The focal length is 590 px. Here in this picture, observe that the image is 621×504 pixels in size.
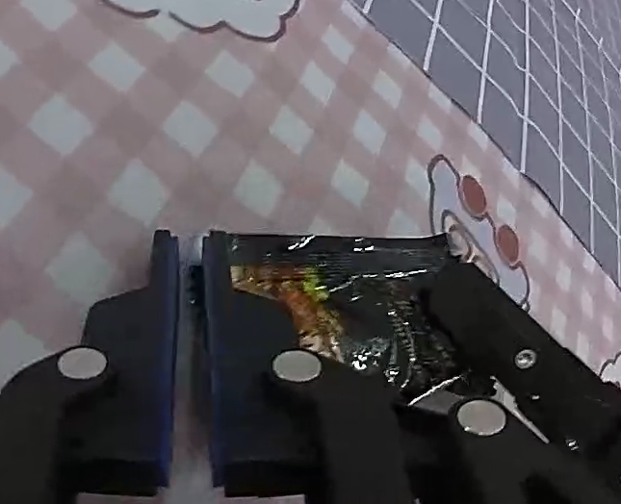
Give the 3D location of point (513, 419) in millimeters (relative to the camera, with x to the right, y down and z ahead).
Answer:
(29, 25, 78)

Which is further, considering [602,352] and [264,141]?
[602,352]

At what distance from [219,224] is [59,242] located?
40mm

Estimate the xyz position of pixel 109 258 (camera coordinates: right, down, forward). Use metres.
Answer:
(-0.042, 0.002, 0.121)

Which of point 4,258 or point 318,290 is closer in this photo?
point 4,258

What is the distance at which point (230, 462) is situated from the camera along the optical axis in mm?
74

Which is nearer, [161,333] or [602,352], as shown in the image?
[161,333]

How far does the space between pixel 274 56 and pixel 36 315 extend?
105 mm

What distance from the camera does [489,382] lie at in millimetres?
152

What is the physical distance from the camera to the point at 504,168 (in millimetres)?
239

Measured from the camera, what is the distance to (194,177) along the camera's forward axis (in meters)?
0.140

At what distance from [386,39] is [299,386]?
167mm

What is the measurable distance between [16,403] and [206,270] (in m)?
0.049

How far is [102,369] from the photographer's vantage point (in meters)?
0.081

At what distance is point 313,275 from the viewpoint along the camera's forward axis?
0.484ft

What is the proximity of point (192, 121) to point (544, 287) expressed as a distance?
0.534ft

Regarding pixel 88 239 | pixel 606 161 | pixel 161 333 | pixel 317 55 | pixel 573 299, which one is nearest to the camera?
pixel 161 333

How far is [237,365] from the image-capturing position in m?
0.090

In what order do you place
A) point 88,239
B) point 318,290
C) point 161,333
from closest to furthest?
point 161,333
point 88,239
point 318,290

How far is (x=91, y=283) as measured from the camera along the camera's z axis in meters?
0.116

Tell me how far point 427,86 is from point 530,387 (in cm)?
13.1

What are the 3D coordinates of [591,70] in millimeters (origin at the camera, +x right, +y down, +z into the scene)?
(205, -114, 377)

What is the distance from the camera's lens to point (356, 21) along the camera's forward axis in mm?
205
